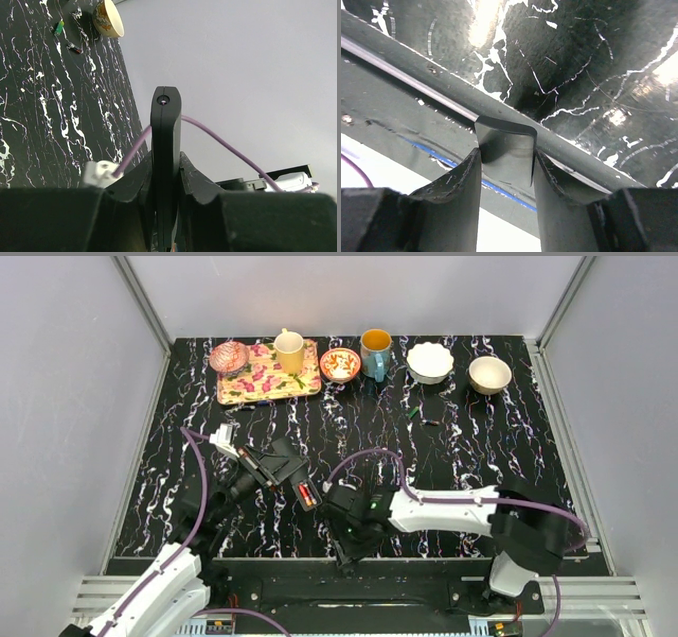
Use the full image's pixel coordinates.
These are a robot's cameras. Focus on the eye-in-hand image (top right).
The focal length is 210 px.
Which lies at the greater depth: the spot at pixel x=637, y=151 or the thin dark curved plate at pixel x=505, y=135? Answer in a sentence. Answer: The farther one is the spot at pixel x=637, y=151.
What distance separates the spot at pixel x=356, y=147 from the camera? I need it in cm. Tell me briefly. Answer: 26.4 centimetres.
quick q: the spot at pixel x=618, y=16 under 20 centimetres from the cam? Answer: Yep
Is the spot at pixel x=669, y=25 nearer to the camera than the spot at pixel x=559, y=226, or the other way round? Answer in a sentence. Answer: The spot at pixel x=559, y=226 sits closer.
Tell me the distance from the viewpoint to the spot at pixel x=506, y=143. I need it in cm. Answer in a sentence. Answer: It's 12.6 centimetres away.
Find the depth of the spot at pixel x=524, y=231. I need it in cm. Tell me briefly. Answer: Close to 26.9 centimetres.
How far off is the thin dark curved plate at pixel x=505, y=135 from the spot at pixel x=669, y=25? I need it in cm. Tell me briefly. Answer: Best guess: 9.7 centimetres.
